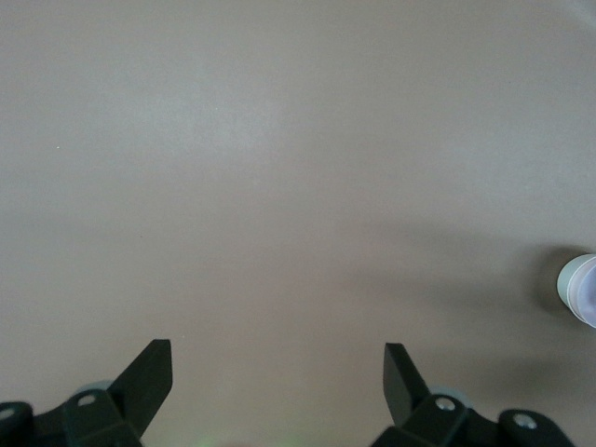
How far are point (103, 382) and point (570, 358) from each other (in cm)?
83.3

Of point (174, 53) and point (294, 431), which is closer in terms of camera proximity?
point (174, 53)

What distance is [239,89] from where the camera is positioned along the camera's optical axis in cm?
59.0

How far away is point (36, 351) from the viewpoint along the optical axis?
675 millimetres

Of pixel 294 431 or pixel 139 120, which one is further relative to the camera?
pixel 294 431

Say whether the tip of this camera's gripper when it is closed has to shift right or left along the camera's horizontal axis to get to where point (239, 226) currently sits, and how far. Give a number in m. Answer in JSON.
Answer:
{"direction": "left", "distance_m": 0.095}

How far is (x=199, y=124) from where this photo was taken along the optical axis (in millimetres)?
601

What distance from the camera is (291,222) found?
61.4cm

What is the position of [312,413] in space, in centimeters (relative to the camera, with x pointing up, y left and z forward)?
(-34.0, -2.1, 65.8)

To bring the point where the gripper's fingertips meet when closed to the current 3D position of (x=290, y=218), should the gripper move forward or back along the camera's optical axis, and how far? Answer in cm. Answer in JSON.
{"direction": "forward", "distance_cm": 44.9}

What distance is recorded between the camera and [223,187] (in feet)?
2.012

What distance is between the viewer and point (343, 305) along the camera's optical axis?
0.629 metres

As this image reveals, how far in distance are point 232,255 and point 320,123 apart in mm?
269

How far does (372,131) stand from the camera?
58.7 centimetres

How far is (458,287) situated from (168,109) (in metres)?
0.575

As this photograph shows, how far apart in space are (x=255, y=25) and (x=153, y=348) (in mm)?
571

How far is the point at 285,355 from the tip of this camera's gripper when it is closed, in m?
0.511

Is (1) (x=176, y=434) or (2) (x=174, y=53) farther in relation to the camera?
(1) (x=176, y=434)

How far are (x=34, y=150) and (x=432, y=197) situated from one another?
0.687m

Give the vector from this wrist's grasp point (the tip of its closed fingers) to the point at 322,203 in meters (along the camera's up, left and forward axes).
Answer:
(0.103, -0.047, 0.443)

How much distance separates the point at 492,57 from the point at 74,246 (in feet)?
2.530

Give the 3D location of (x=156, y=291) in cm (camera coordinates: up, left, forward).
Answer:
(-11.4, 25.8, 64.5)

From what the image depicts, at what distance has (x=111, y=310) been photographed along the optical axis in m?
0.656

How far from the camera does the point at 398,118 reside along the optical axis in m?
0.582

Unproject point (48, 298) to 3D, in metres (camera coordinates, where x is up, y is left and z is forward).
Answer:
(-0.131, 0.465, 0.660)
